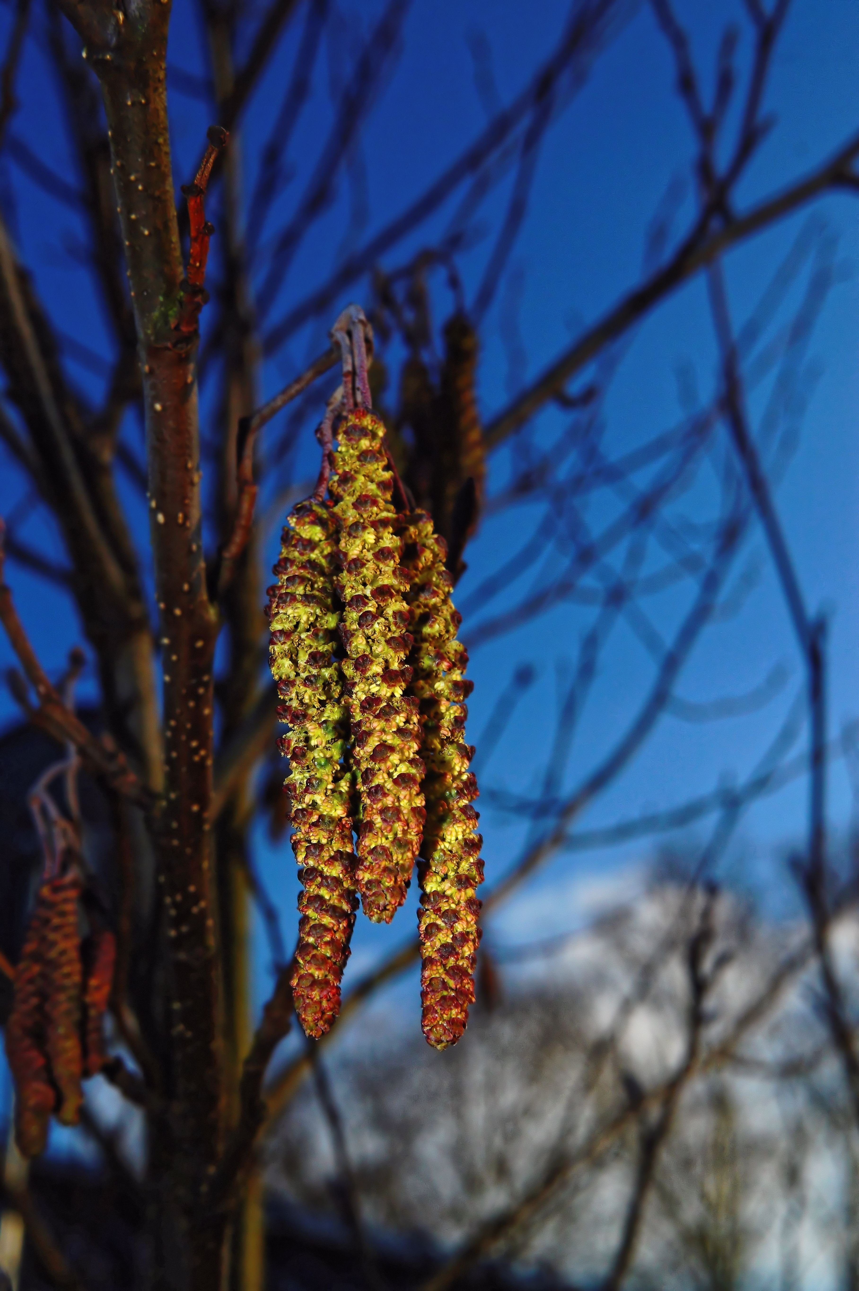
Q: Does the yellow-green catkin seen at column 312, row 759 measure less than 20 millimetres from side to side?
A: Yes
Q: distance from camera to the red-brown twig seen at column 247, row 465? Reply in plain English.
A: Close to 210 millimetres.
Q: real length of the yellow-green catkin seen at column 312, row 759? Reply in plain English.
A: That's around 63 millimetres.
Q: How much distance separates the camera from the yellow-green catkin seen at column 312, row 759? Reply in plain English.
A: Somewhere near 174 millimetres.
